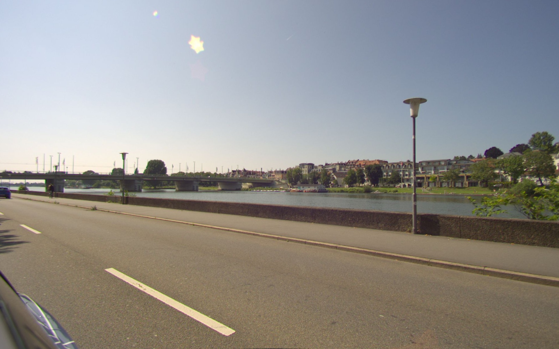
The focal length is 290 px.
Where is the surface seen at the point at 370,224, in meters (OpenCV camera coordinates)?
(3.14, 1.64, 9.60)

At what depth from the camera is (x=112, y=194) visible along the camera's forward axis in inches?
1067

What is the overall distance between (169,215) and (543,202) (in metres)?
14.5

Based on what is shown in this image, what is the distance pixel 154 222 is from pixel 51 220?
15.7 ft

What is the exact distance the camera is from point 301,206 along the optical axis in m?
12.0

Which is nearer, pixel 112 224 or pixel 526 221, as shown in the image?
pixel 526 221

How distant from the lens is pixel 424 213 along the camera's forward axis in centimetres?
884

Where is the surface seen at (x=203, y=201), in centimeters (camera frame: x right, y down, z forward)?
(-405, 153, 1636)

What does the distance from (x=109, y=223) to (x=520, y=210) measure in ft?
45.9

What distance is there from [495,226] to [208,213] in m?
12.2

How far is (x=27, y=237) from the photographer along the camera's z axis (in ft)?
26.6

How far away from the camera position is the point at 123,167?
75.1 feet

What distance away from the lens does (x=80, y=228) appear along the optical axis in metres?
10.0

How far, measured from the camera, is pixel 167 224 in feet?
39.4

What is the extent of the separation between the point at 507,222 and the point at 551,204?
1306 mm

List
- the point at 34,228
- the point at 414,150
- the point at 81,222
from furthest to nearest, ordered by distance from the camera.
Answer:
the point at 81,222 → the point at 34,228 → the point at 414,150

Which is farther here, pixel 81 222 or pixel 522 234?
pixel 81 222

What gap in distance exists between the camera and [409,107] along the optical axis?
8670 mm

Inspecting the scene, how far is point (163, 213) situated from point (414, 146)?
13104 mm

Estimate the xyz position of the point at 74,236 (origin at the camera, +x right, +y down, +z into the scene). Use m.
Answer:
(-5.82, 1.77, 8.45)

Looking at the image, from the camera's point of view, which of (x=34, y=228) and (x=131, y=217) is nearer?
(x=34, y=228)

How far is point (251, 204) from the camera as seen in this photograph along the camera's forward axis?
1337 cm

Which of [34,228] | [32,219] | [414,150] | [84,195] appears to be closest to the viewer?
[414,150]
